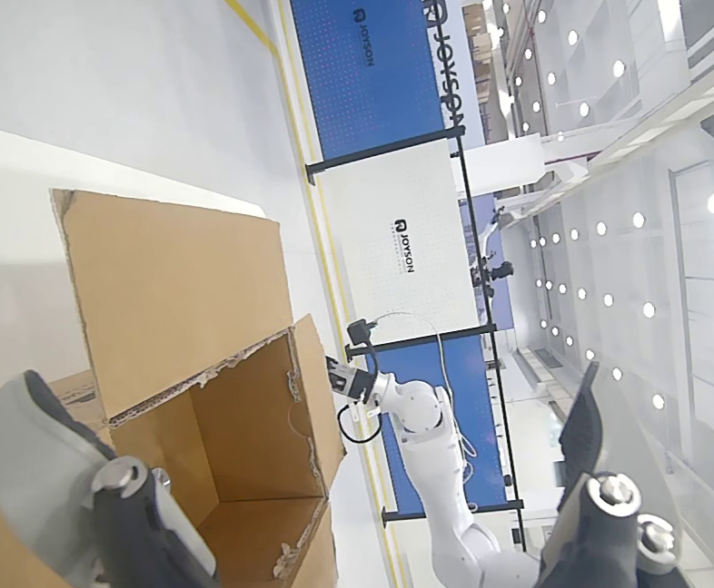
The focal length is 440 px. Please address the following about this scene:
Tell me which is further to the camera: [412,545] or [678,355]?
[678,355]

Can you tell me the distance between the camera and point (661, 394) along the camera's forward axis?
217.03 inches

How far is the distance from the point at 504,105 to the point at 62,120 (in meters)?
7.206

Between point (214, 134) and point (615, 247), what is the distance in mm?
6118

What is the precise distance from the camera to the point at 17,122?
1134mm

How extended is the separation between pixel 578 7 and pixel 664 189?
8.914 feet

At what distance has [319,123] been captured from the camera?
3.306 m

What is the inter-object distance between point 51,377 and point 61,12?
1463 millimetres

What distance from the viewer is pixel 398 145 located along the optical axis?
318.1cm

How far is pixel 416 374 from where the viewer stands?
331.6 cm

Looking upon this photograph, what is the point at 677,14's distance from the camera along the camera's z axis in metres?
4.355

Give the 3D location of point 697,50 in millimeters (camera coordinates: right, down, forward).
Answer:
(3339, -2421, 4225)

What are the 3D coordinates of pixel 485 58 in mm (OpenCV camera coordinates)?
(1999, -3651, 7052)

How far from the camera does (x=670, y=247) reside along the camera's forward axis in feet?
16.722

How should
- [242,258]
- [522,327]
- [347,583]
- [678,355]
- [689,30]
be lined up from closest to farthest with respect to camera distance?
[242,258]
[347,583]
[689,30]
[678,355]
[522,327]

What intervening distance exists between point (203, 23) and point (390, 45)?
138.4cm

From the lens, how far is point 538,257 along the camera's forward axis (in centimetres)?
712.9

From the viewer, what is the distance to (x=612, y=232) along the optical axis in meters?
6.322

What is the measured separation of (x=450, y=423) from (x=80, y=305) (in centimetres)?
64.7

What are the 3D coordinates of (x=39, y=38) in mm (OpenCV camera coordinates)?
(-869, -701, 1255)

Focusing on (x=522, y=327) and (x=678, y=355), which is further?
(x=522, y=327)

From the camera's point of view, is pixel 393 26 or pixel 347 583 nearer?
pixel 347 583

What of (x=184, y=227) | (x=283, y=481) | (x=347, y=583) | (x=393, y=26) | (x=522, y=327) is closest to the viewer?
(x=184, y=227)
